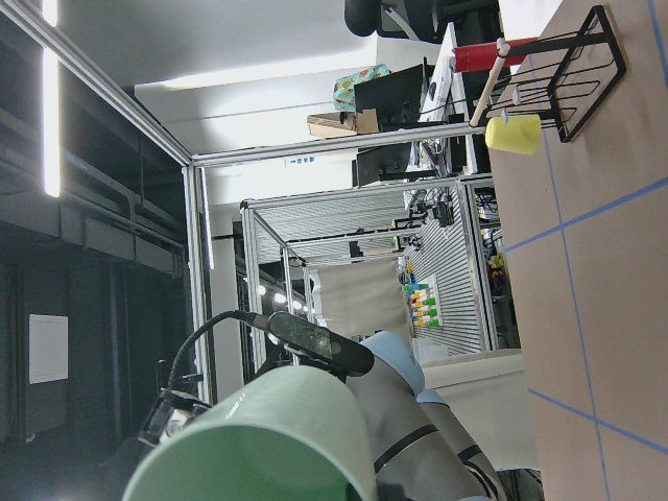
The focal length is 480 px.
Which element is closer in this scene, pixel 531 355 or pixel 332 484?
pixel 332 484

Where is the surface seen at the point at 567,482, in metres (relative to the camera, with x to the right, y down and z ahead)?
(0.568, 0.571, 1.170)

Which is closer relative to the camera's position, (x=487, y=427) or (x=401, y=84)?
(x=487, y=427)

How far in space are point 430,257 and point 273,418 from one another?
288.1 cm

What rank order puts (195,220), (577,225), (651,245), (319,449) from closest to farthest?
1. (319,449)
2. (651,245)
3. (577,225)
4. (195,220)

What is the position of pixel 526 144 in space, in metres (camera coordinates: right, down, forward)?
(0.356, -0.193, 0.890)

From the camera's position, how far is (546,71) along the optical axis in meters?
1.01

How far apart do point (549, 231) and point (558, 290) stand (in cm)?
13.6

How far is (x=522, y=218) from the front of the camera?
1.25 meters

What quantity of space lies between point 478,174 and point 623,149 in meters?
1.33

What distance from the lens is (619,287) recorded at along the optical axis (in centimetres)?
83.5

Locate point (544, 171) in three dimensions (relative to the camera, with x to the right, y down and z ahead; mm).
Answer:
(472, -173, 1081)

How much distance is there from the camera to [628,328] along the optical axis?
82.2cm

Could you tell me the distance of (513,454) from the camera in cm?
184.7

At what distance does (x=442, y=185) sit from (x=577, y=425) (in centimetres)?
125.6

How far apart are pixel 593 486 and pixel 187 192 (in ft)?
4.34

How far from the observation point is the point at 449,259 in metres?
2.44

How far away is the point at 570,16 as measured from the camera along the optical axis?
2.885 ft

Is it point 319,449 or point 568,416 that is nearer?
point 319,449

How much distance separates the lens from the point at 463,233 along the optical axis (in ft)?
6.83

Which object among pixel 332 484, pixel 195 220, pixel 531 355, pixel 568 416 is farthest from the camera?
pixel 195 220

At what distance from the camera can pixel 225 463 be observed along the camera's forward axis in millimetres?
188

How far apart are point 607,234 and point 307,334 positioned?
0.70m
